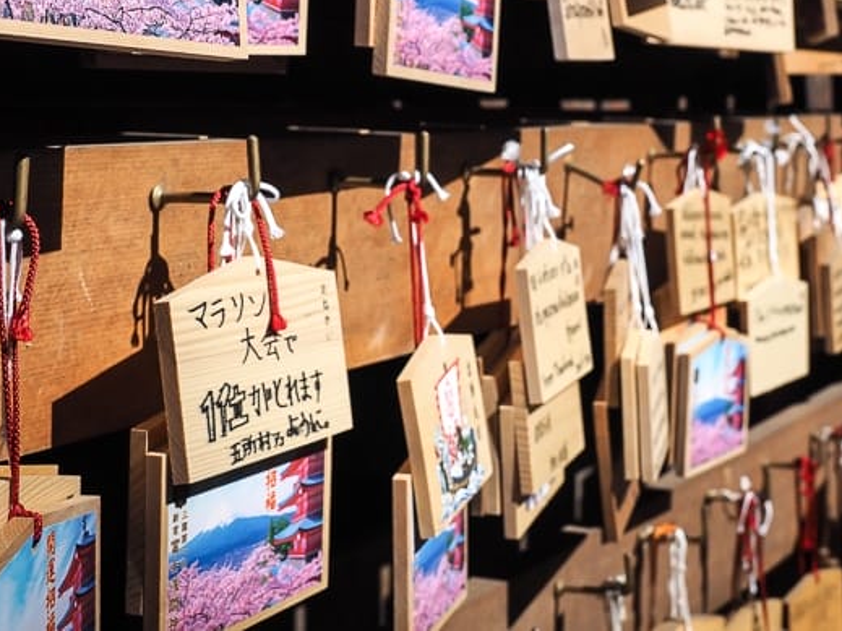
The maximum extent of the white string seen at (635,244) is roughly ten centimetres.
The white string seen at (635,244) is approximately two centimetres in width.
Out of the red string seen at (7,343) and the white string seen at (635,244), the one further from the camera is the white string.
